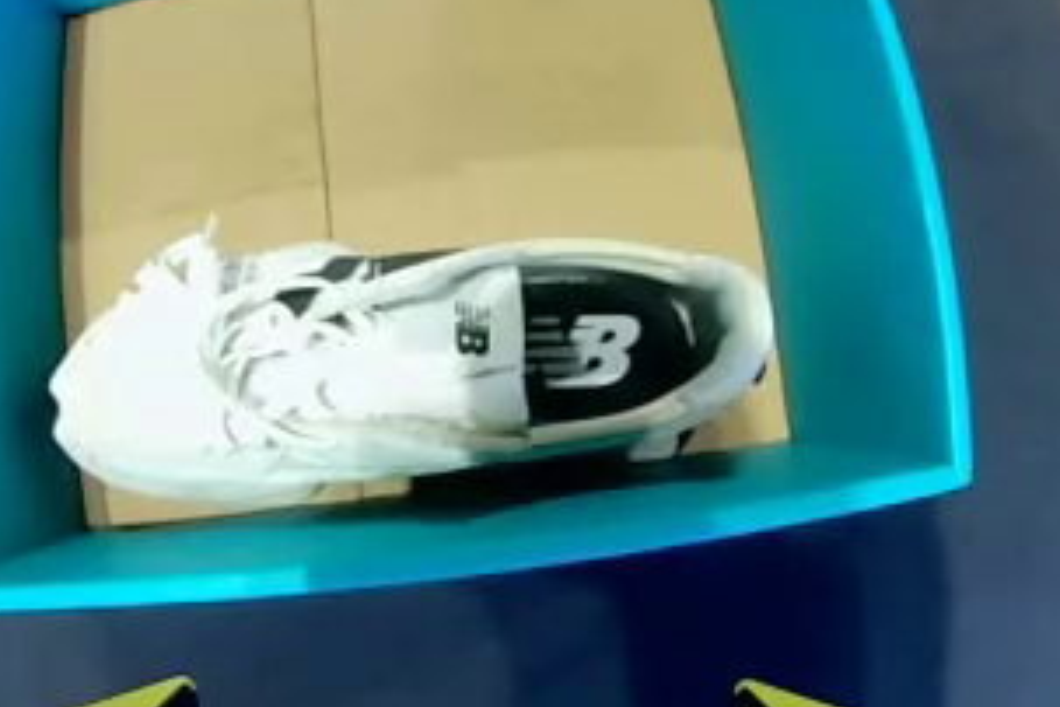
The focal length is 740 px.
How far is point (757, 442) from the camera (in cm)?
33.9
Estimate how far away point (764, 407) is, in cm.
33.9
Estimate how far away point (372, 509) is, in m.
0.293
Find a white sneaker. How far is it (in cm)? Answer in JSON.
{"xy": [285, 372], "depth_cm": 25.1}
